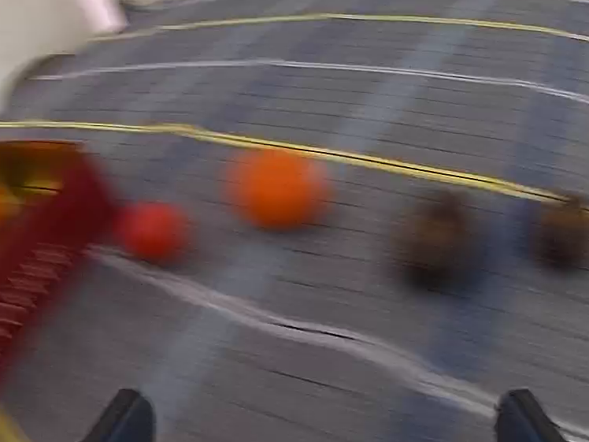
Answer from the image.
which direction does the orange fruit at (276,188) need to be dragged to reach the red fruit at (153,231), right or left?
left

Looking at the gripper camera image, is the orange fruit at (276,188) wider than 0.03m? Yes or no?
yes

